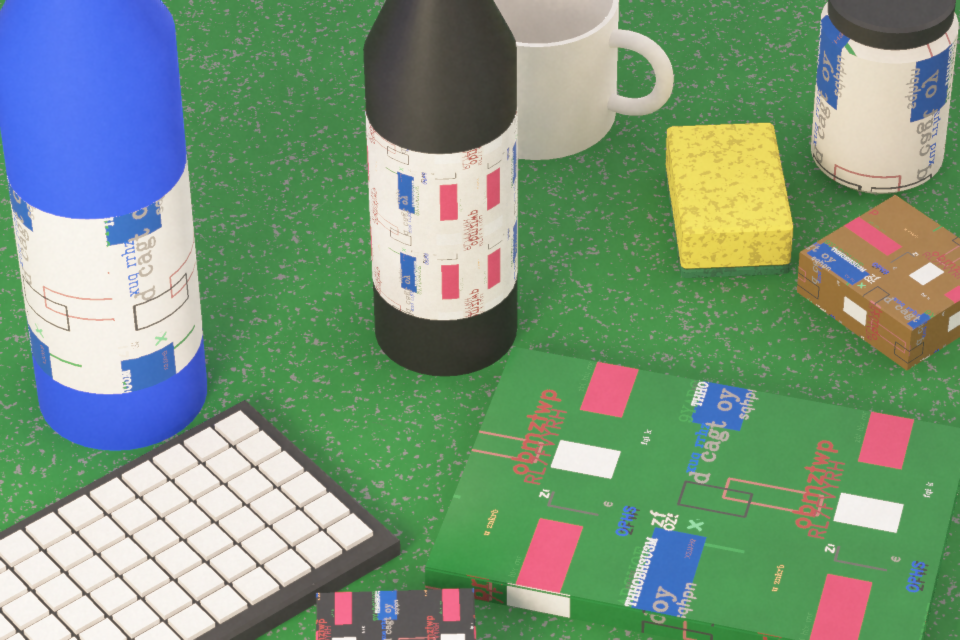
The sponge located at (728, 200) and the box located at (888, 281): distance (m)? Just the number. 0.10
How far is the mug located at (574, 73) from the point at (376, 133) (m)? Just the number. 0.22
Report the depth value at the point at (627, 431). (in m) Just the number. 1.62
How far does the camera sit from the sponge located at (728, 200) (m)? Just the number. 1.73
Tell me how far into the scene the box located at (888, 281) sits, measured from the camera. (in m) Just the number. 1.68
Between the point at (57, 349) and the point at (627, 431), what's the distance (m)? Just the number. 0.29
